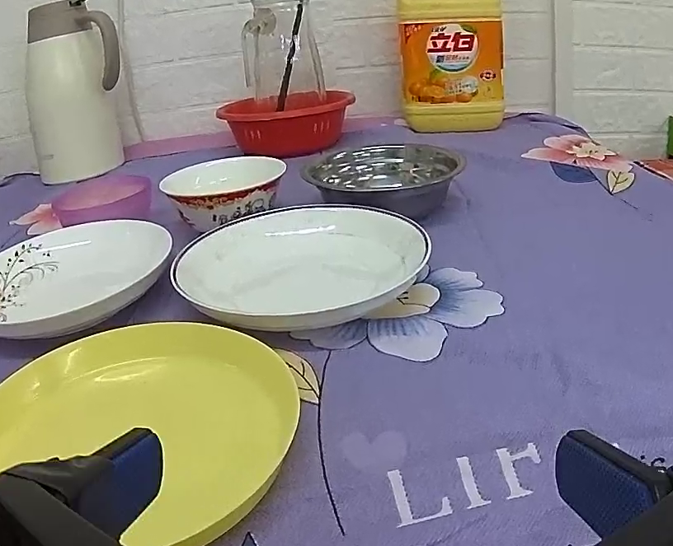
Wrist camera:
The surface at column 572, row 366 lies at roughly 31.3 cm from the camera.
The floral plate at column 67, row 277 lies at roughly 47.7 cm from the camera.
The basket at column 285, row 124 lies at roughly 74.1 cm from the camera.
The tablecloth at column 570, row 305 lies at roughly 37.2 cm from the camera.
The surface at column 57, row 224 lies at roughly 61.9 cm from the camera.
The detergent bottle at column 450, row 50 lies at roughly 78.5 cm from the camera.
